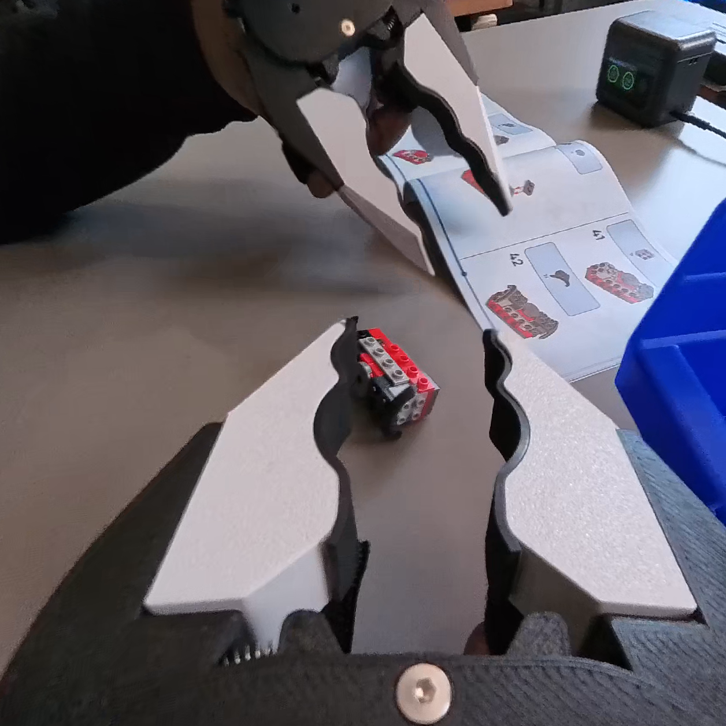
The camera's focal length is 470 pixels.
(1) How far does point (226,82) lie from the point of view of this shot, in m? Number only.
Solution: 0.270
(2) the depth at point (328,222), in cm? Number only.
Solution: 32.9
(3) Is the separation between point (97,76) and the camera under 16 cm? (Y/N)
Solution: N.
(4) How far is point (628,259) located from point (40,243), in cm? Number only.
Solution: 39.2
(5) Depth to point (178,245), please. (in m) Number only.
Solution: 0.335
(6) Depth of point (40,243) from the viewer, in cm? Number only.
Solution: 36.2
